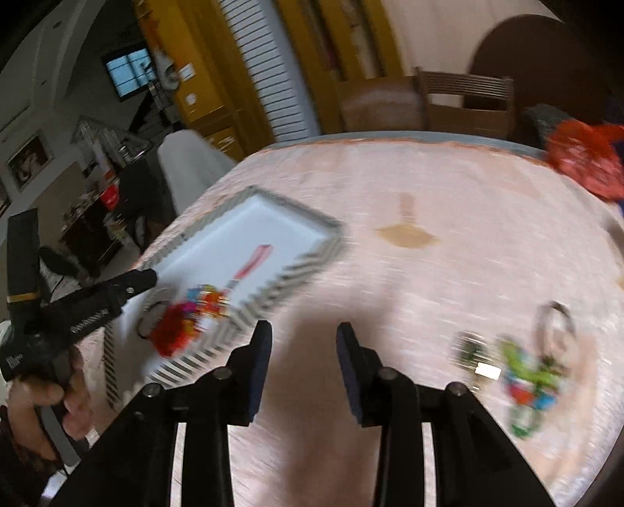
Which is farther from the spot the photo was taken from, the spot at pixel (134, 103) or the spot at pixel (442, 387)? Probably the spot at pixel (134, 103).
Is the spot at pixel (199, 110) located more distant from the camera compared to the spot at pixel (227, 410)? yes
For this photo, is the spot at pixel (114, 245) or the spot at pixel (152, 312) closer to the camera? The spot at pixel (152, 312) is nearer the lens.
How far is the spot at pixel (486, 140) from where the picture was taken? It's about 0.372 m away.
